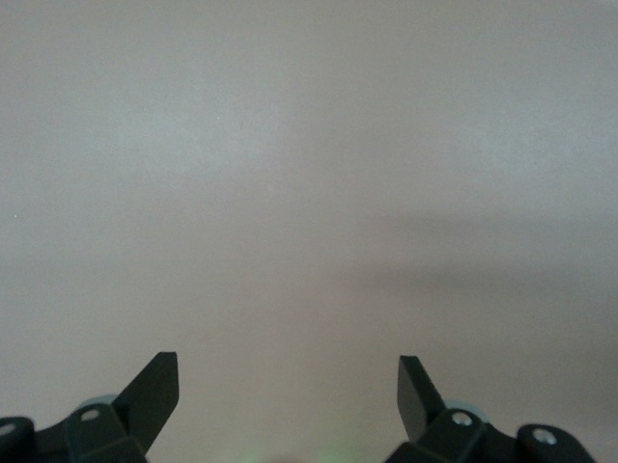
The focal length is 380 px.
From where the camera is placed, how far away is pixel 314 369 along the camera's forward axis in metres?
0.660

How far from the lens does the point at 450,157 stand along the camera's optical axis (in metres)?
0.601

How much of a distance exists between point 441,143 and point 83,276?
64.3 centimetres

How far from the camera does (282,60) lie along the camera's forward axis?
583 mm

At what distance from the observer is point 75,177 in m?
0.616

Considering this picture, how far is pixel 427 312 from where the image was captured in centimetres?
64.0

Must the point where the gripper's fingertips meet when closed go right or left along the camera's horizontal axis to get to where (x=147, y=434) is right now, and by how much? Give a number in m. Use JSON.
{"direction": "left", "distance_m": 0.044}

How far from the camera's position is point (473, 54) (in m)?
0.576

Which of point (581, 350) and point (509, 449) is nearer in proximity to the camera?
point (509, 449)

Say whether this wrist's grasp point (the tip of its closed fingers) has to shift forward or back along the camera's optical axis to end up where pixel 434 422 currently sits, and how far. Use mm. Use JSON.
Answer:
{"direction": "back", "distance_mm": 53}

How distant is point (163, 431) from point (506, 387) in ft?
2.054

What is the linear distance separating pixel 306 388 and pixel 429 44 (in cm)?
60.7

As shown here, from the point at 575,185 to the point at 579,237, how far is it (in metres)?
0.088

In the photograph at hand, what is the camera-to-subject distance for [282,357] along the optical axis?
0.658 m

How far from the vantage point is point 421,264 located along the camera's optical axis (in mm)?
628

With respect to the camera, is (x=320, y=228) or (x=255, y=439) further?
(x=255, y=439)

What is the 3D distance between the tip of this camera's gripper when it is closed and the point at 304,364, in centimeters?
52.1

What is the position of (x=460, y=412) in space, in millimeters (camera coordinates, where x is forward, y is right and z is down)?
(110, 44, 52)

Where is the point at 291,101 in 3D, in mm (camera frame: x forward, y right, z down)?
(592, -33, -213)

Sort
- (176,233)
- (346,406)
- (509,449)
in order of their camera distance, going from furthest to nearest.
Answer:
(346,406) > (176,233) > (509,449)

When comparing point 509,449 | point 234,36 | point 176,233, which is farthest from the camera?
point 176,233

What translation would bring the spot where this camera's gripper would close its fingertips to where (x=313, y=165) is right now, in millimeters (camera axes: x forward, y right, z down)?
(442, 12, -176)

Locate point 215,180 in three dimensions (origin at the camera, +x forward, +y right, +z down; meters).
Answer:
(0.613, -0.158, -0.090)

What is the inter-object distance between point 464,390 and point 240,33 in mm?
707

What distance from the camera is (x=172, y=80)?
0.590 meters

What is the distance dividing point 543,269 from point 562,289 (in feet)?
0.165

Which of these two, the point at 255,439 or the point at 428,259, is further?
the point at 255,439
